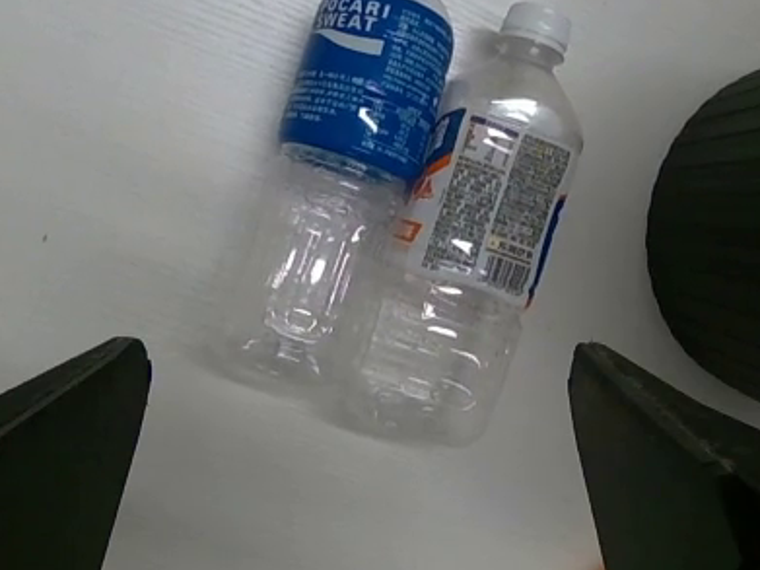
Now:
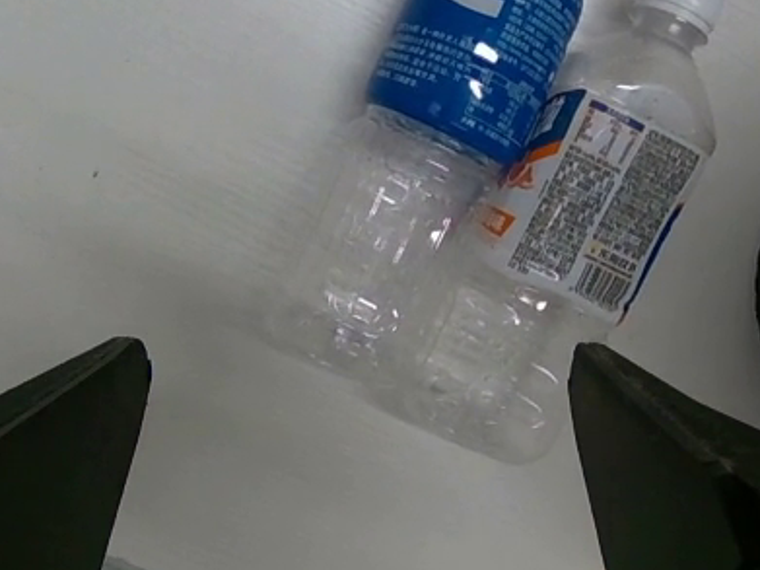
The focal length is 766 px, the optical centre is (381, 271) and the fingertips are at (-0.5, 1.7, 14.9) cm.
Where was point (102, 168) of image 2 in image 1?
[50, 232]
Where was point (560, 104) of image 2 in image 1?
[446, 123]
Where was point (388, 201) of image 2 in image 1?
[309, 226]
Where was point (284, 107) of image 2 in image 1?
[209, 159]
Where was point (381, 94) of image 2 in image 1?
[292, 132]
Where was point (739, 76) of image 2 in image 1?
[592, 84]
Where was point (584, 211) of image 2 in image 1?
[479, 210]
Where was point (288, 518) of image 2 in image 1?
[258, 541]
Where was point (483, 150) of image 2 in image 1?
[385, 168]
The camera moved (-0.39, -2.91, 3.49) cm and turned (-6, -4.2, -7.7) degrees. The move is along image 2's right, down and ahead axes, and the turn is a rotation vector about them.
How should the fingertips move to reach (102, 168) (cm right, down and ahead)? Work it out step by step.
Match in image 1: (50, 232)
Lens distortion: small
Without the rotation = (50, 232) rotated by (6, 4.2, 7.7) degrees = (124, 113)
Parallax in y = 113 - 168 = -55 px
Pixels from centre = 113 - 271 = -158 px
Depth = (focal length × move down - pixels from centre × move ahead) / parallax = (766 × (-2.91) - (-158) × 3.49) / (-55) = (-2229.06 - (-551.42)) / (-55) = -1677.64 / (-55) = 30.5 cm
Right of the camera = (x - centre x) × depth / focal length = (102 - 381) × 30.5 / 766 = -11.1 cm
Down from the camera = (y - centre y) × depth / focal length = (168 - 271) × 30.5 / 766 = -4.1 cm
Offset = (right, down, depth) - fingertips = (-11.1, -4.1, 30.5) - (-0.5, 1.7, 14.9) = (-10.6, -5.8, 15.6) cm
Between the fingers? no
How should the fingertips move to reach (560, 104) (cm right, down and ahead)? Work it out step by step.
Match in image 1: (446, 123)
Lens distortion: small
Without the rotation = (446, 123) rotated by (6, 4.2, 7.7) degrees = (531, 50)
Parallax in y = 50 - 104 = -54 px
Pixels from centre = 50 - 271 = -221 px
Depth = (focal length × move down - pixels from centre × move ahead) / parallax = (766 × (-2.91) - (-221) × 3.49) / (-54) = (-2229.06 - (-771.29)) / (-54) = -1457.77 / (-54) = 27.0 cm
Right of the camera = (x - centre x) × depth / focal length = (560 - 381) × 27.0 / 766 = 6.3 cm
Down from the camera = (y - centre y) × depth / focal length = (104 - 271) × 27.0 / 766 = -5.9 cm
Offset = (right, down, depth) - fingertips = (6.3, -5.9, 27.0) - (-0.5, 1.7, 14.9) = (6.8, -7.6, 12.1) cm
Between the fingers? no
